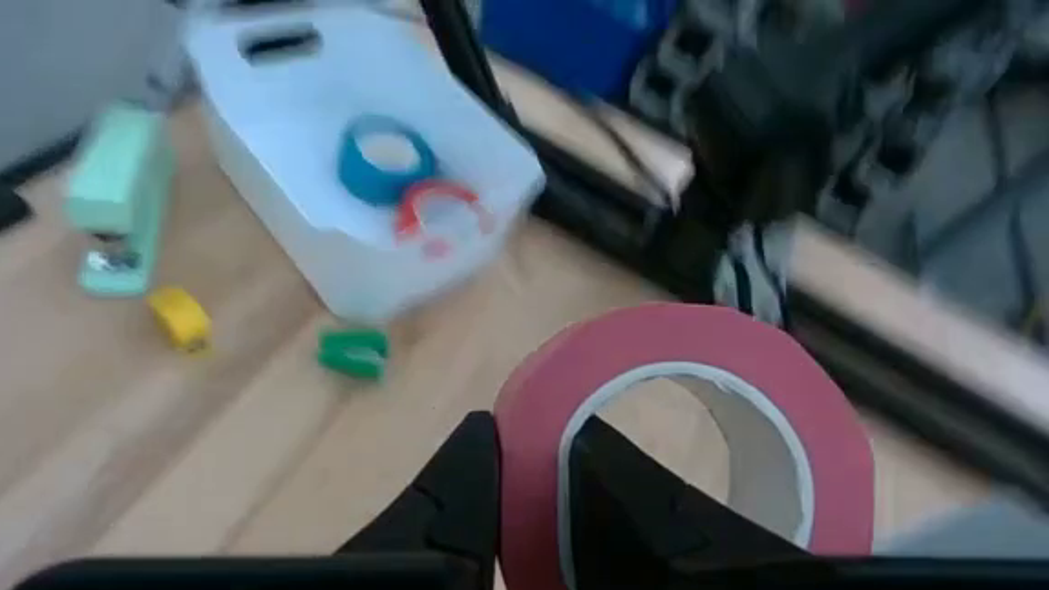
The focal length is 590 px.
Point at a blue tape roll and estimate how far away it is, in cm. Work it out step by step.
Location: (384, 156)
Endpoints: (350, 191), (412, 129)
Span in the image = sqrt((412 - 350)^2 + (191 - 129)^2) = 88 px
True span ≈ 6.1 cm
Distance from the camera = focal length * true span / span in the image = 590 * 6.1 / 88 = 40.9 cm
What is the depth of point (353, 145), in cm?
38.3
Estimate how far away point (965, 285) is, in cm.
214.7
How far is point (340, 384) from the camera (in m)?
0.33
